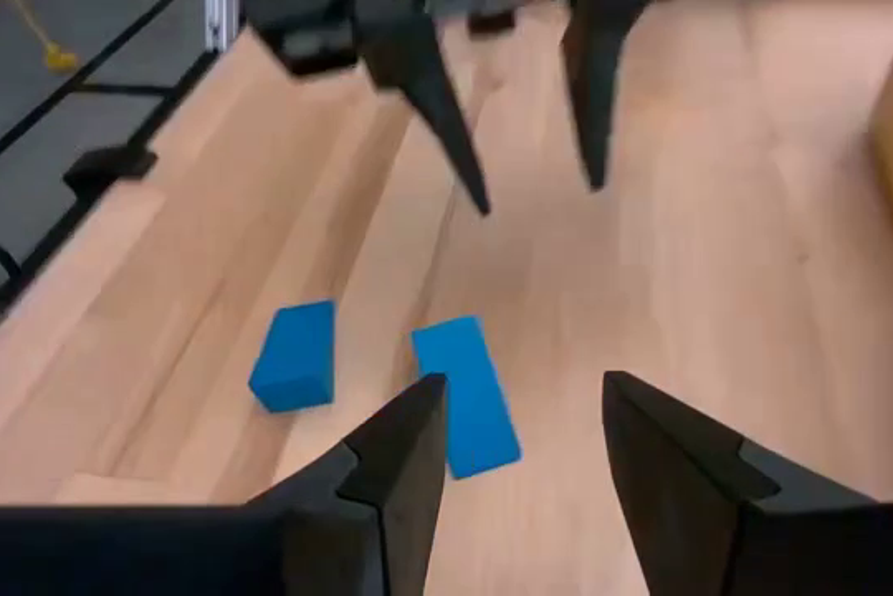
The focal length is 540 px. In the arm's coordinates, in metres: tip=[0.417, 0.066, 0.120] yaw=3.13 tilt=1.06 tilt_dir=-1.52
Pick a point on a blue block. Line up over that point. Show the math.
Blue block: at (447, 345)
Going straight down, the gripper lands at: (538, 554)
Error right in the picture ≈ -0.034 m
Error up in the picture ≈ 0.081 m
Picture right, in the arm's axes = (cos(yaw), sin(yaw)) = (cos(3.13), sin(3.13)) = (-1.000, 0.012)
Picture up, in the arm's axes = (-sin(yaw), cos(yaw)) = (-0.012, -1.000)
Move = error right * picture right + error up * picture up = -0.034 * (-1.000, 0.012) + 0.081 * (-0.012, -1.000) = (0.033, -0.081) m
New position = tip + move = (0.417, 0.066) + (0.033, -0.081) = (0.450, -0.015) m
Length of the move = sqrt(0.033^2 + (-0.081)^2) = 0.087 m
Lined up before the move (within 0.02 m)? 0.087 >= 0.02, so no
